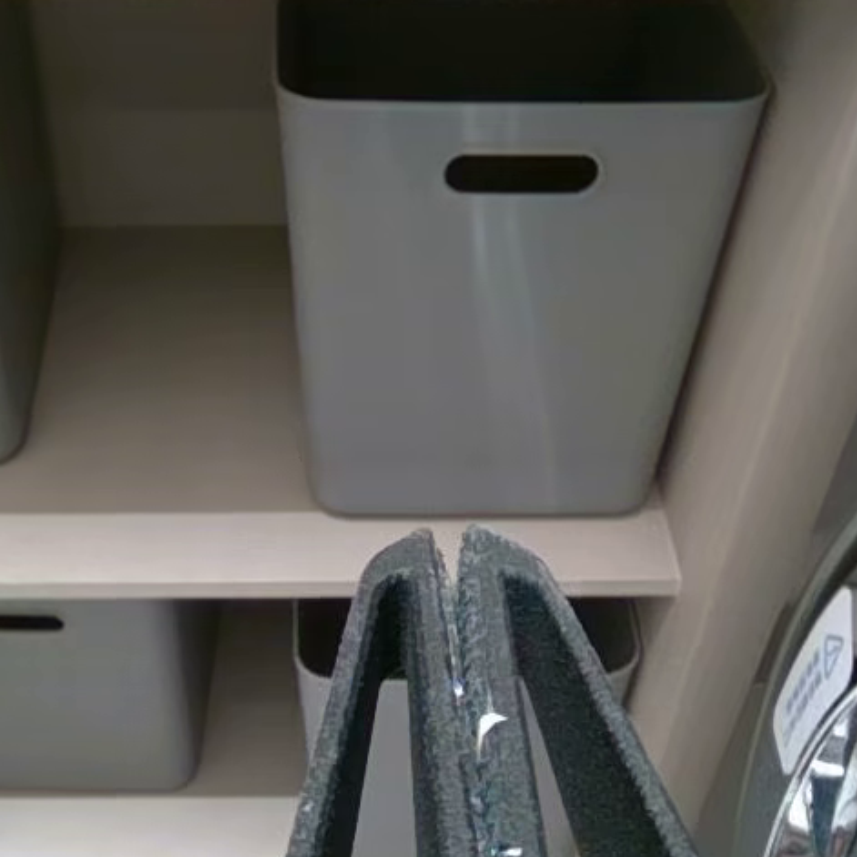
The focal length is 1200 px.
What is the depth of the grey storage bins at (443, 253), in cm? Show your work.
Actual size: about 23.7 cm
Edge pixels: (292, 253), (719, 253)
Size in the image = 719 - 292 = 427 px
Distance from the camera = focal length * actual size / size in the image = 1200 * 23.7 / 427 = 66.6 cm
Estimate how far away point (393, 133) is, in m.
0.602
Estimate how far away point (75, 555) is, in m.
0.803
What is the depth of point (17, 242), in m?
0.844
